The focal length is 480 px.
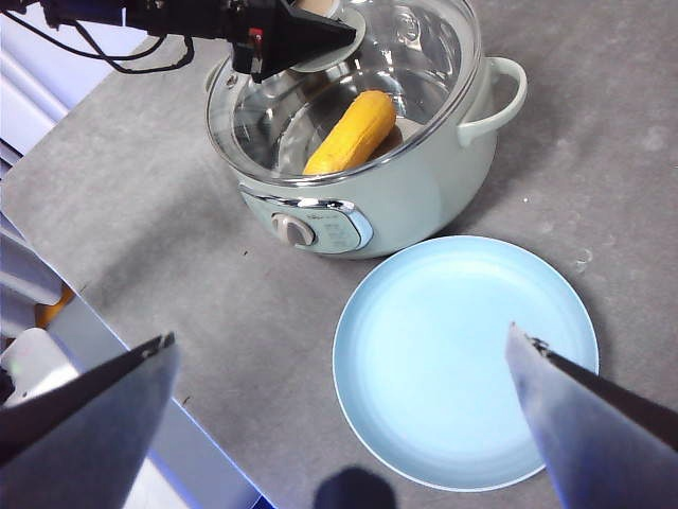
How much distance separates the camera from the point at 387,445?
1.189ft

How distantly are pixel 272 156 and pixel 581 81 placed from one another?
0.321 meters

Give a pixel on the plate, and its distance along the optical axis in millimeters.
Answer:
(466, 361), 381 millimeters

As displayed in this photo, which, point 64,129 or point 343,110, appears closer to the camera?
point 343,110

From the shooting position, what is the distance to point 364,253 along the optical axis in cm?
42.3

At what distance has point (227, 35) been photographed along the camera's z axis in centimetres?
36.5

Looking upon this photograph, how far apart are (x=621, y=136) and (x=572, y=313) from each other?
19.0 cm

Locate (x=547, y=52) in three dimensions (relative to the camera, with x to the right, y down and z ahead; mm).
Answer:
(216, -217, 520)

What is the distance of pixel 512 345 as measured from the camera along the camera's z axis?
0.132 meters

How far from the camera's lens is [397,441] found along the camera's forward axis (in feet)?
1.199

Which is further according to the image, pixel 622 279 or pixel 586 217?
pixel 586 217

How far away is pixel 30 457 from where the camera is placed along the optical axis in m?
0.075

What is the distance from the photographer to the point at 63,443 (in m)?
0.083

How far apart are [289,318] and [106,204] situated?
337mm

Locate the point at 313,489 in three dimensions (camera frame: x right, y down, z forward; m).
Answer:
(-0.027, 0.185, 0.375)

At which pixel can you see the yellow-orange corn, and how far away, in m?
(352, 133), 0.433 m

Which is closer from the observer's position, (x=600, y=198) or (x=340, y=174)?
(x=340, y=174)

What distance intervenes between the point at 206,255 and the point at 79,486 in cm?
45.8

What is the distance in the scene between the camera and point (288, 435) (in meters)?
0.402
